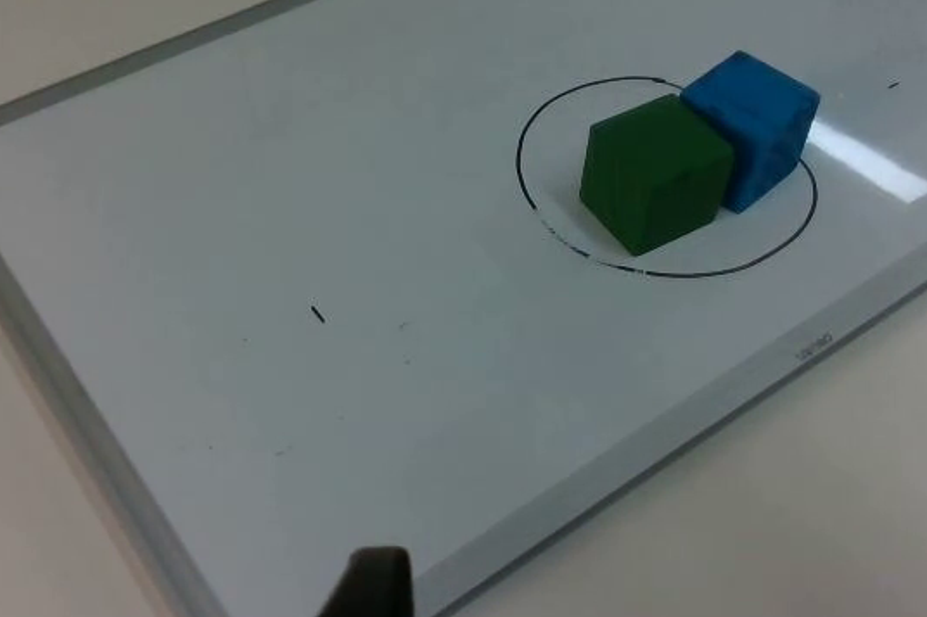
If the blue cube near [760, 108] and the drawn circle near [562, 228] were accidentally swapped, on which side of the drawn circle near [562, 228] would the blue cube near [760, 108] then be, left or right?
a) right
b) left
b
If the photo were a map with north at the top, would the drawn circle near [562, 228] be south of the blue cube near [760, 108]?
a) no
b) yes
b
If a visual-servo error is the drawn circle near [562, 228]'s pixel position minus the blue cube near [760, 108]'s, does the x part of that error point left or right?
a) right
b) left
b
